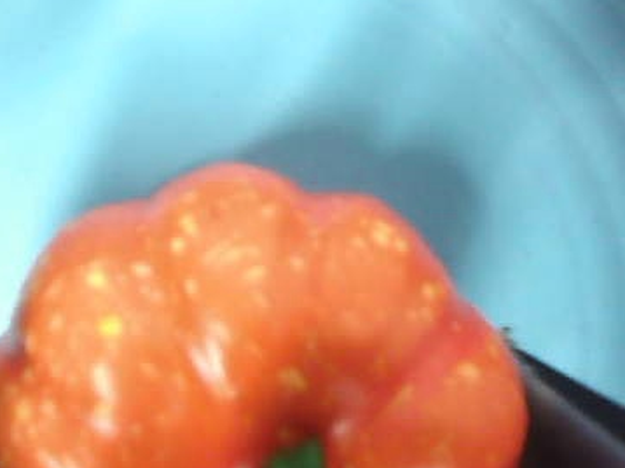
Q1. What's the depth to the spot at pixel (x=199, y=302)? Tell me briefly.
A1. 98 mm, roughly.

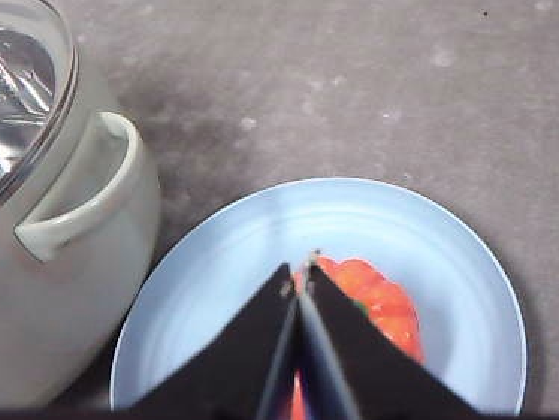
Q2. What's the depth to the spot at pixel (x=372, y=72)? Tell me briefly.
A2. 474 mm, roughly.

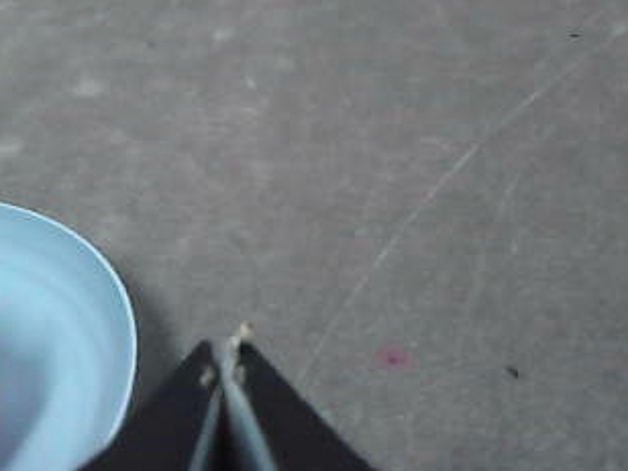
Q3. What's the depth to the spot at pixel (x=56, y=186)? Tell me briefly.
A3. 390 mm, roughly.

